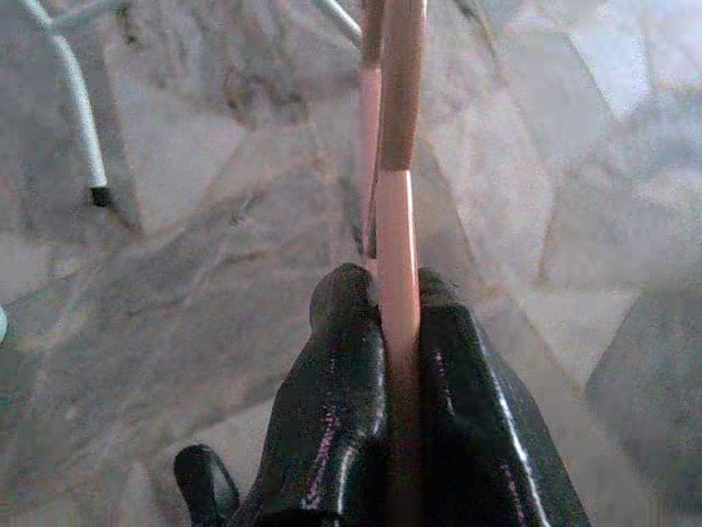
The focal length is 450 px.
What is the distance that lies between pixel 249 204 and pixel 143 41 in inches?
13.84

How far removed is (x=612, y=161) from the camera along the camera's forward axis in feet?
2.28

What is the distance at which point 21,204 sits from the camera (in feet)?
2.41

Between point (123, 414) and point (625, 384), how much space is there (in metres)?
0.75

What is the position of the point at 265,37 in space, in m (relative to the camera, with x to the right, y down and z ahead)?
(-0.144, -0.374, 0.747)

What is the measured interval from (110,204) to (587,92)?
79.8cm

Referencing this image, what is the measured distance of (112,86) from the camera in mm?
750

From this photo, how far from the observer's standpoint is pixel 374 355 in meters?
0.06

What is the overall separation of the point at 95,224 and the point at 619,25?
921 millimetres

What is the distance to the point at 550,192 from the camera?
27.14 inches

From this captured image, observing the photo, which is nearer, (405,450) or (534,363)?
(405,450)

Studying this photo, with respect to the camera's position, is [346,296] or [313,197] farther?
[313,197]

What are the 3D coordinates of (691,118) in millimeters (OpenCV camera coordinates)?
(541, -224, 701)

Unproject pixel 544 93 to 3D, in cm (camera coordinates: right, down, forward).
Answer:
(31.4, -26.8, 71.6)

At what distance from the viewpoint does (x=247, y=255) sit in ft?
2.29

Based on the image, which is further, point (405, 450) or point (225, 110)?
point (225, 110)

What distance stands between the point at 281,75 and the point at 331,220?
10.32 inches

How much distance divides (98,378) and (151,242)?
0.739 ft

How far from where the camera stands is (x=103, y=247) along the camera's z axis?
2.345ft

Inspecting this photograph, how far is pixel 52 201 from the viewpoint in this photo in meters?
0.73

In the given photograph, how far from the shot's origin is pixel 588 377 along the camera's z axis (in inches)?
25.20
